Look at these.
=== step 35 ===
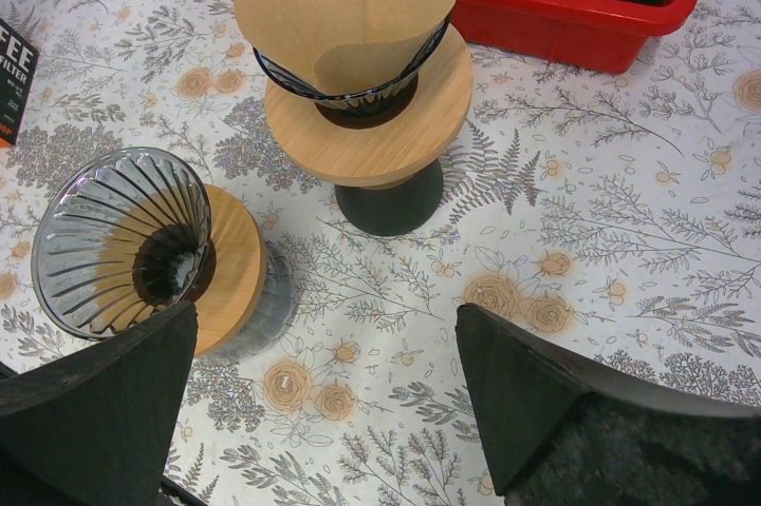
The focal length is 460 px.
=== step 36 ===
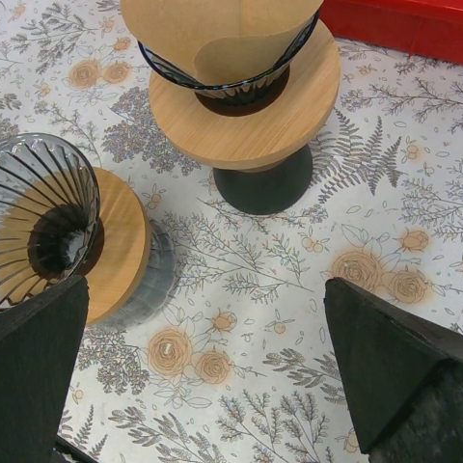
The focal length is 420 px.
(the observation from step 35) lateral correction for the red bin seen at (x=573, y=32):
right 188 mm
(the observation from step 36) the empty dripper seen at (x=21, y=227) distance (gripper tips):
195 mm
